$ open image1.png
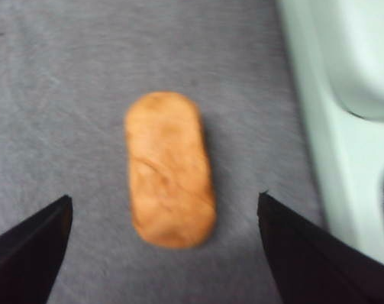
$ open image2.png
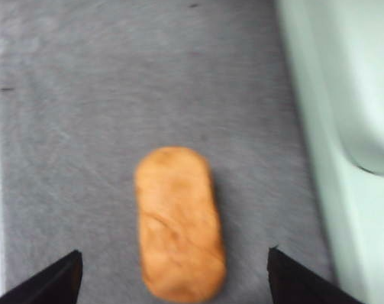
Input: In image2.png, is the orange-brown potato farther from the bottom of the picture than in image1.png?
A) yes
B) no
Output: B)
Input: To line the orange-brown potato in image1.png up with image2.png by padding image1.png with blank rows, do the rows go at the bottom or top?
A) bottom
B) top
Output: B)
